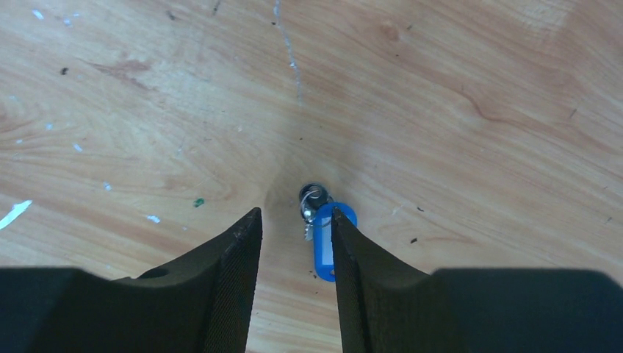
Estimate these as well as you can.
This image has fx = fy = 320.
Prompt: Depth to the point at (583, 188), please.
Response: 0.163 m

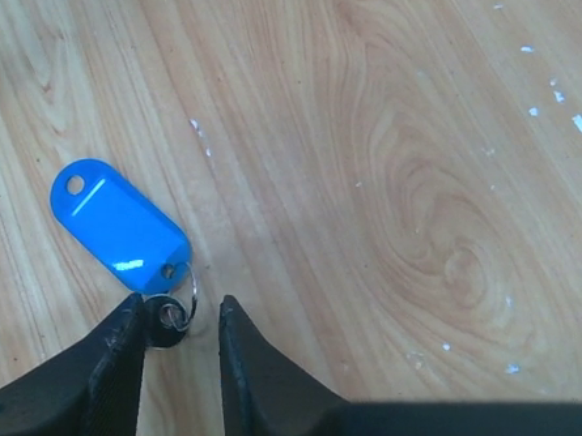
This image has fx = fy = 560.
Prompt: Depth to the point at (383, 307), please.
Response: 0.152 m

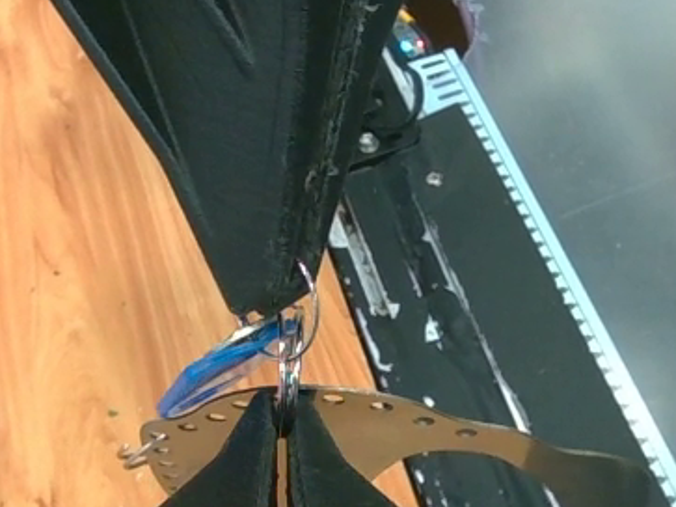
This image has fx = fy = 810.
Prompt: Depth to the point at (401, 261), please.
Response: 0.503 m

